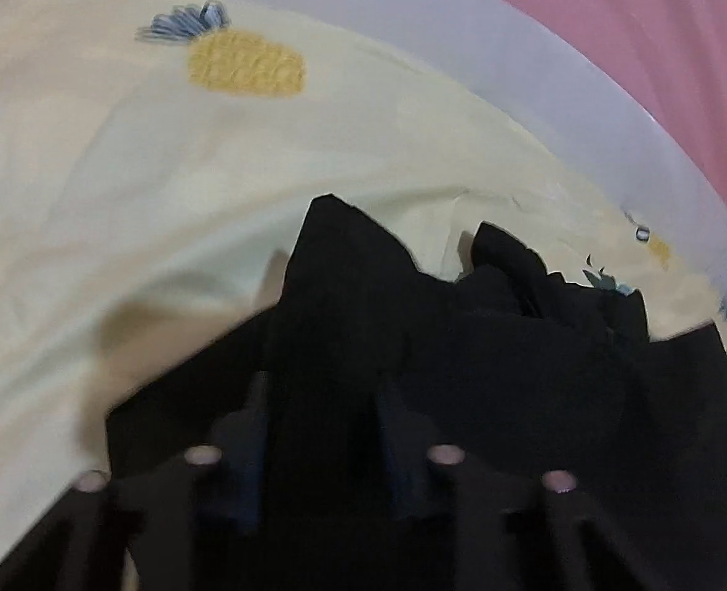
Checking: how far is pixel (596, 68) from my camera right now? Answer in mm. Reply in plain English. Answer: The camera is separated from pixel (596, 68) by 380 mm.
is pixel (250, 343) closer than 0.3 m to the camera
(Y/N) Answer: Y
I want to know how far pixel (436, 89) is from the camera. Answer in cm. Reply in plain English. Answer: The z-distance from the camera to pixel (436, 89) is 40 cm.
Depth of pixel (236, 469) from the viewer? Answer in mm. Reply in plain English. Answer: The camera sees pixel (236, 469) at a depth of 79 mm.
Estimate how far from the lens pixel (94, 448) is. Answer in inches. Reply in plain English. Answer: Pixel (94, 448) lies at roughly 5 in from the camera.
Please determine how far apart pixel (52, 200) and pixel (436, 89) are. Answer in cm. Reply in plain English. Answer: Pixel (436, 89) lies at a distance from pixel (52, 200) of about 40 cm.
